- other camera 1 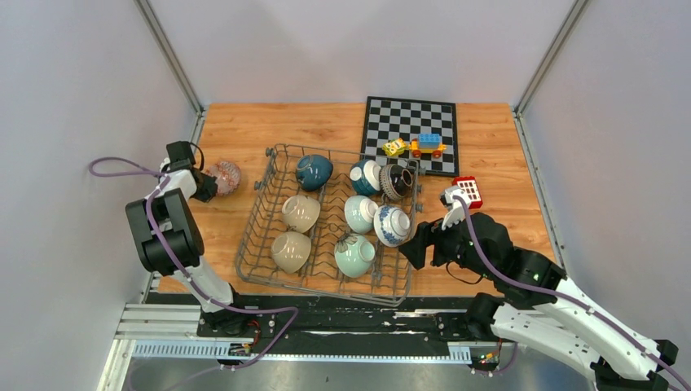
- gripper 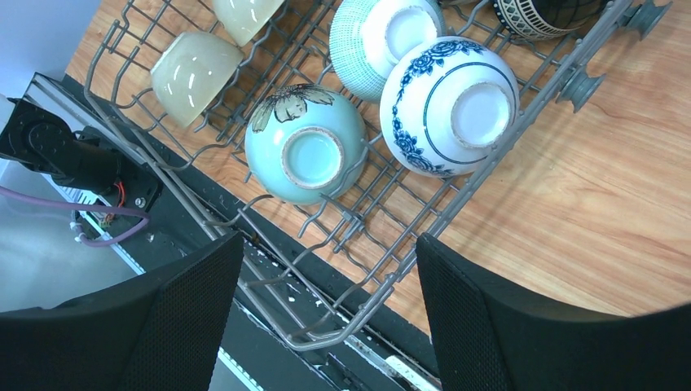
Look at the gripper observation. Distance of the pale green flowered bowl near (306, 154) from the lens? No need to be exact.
It's 290 mm away.
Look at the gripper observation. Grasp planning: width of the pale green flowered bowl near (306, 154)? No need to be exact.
110 mm or so.
